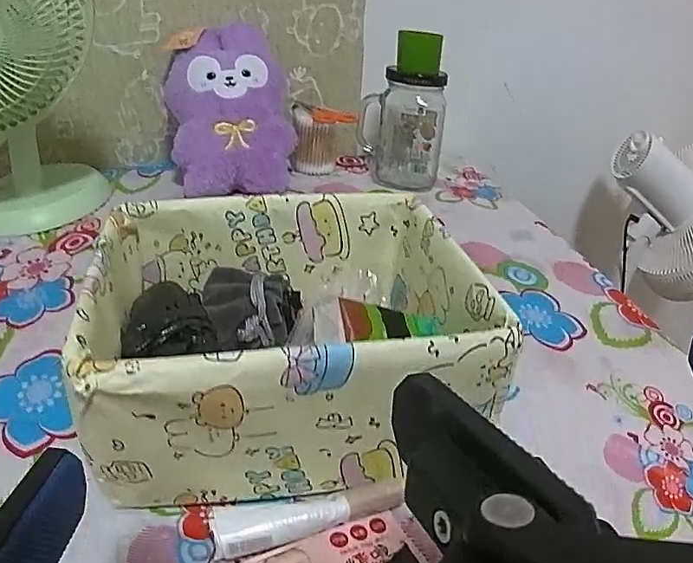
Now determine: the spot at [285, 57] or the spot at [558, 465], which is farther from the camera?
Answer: the spot at [285, 57]
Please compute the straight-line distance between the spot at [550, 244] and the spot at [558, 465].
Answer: about 31.0 centimeters
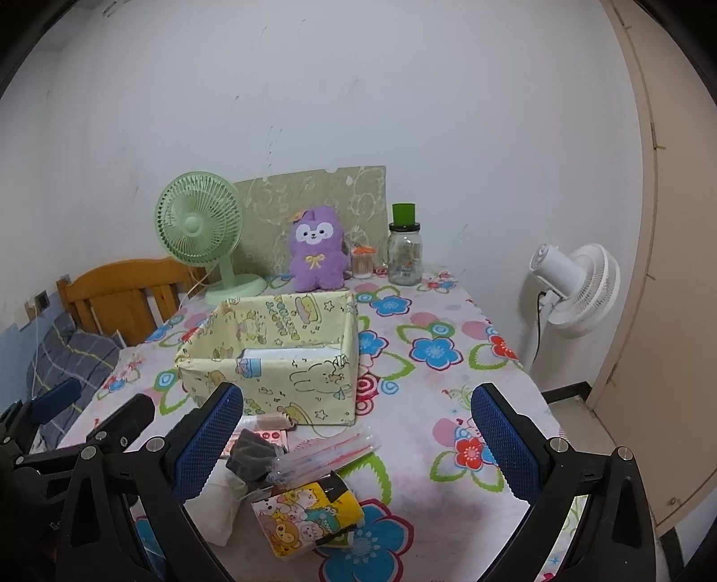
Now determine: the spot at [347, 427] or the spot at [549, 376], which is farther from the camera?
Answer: the spot at [549, 376]
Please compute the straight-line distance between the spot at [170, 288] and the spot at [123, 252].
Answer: about 26.9 centimeters
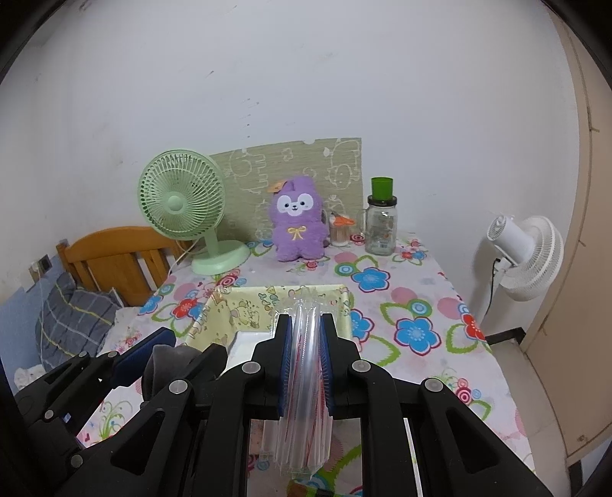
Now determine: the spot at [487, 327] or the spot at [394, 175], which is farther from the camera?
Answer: the spot at [487, 327]
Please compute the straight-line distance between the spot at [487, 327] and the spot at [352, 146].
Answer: about 109.2 centimeters
